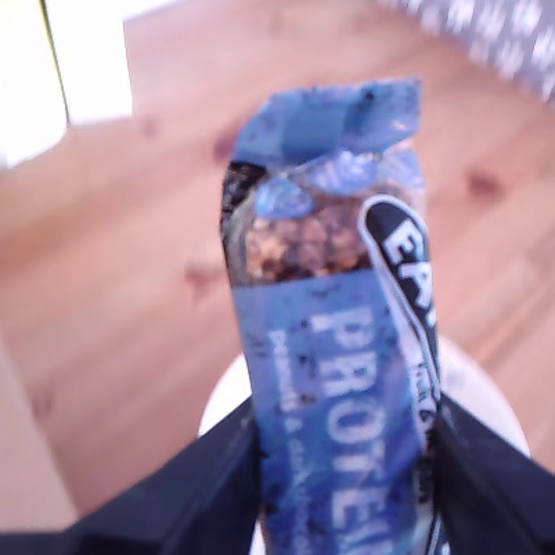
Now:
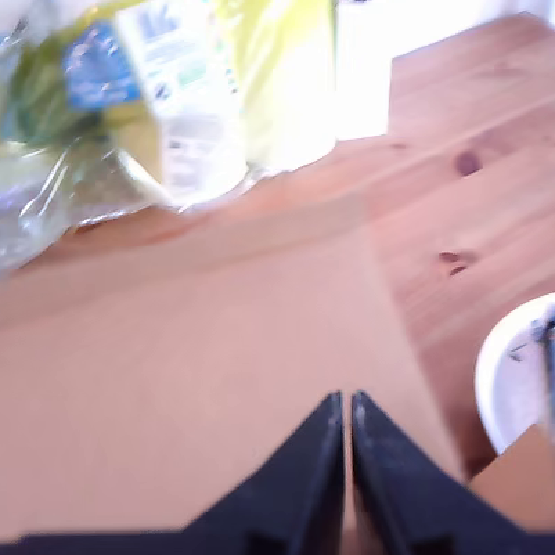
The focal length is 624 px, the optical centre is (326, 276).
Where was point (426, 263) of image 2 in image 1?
[171, 285]
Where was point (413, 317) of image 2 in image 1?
[146, 359]
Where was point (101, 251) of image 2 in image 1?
out of view
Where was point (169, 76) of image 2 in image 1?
out of view
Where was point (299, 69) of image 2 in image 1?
out of view
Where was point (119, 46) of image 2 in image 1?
out of view
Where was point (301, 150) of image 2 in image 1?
[18, 139]
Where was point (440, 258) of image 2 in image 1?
[186, 278]
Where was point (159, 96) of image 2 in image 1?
out of view
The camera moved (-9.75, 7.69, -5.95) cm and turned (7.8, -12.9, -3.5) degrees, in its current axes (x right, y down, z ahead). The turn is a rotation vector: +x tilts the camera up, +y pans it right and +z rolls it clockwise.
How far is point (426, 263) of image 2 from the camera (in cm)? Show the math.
In image 1: (171, 285)
Lens distortion: small
Corrected for the turn = (171, 285) rotated by (-7.8, 12.9, 3.5) degrees = (311, 364)
Disparity in x = 311 - 426 = -115 px
Pixels from centre = 311 - 326 = -15 px
Depth = (focal length * move right - pixels from centre * move ahead) / disparity = (624 * (-9.75) - (-15) * (-5.95)) / (-115) = (-6084 - 89.25) / (-115) = -6173.25 / (-115) = 53.7 cm
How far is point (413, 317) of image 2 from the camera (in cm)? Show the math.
In image 1: (146, 359)
Lens distortion: small
Corrected for the turn = (146, 359) rotated by (-7.8, 12.9, 3.5) degrees = (281, 436)
Disparity in x = 281 - 413 = -132 px
Pixels from centre = 281 - 326 = -45 px
Depth = (focal length * move right - pixels from centre * move ahead) / disparity = (624 * (-9.75) - (-45) * (-5.95)) / (-132) = (-6084 - 267.75) / (-132) = -6351.75 / (-132) = 48.1 cm
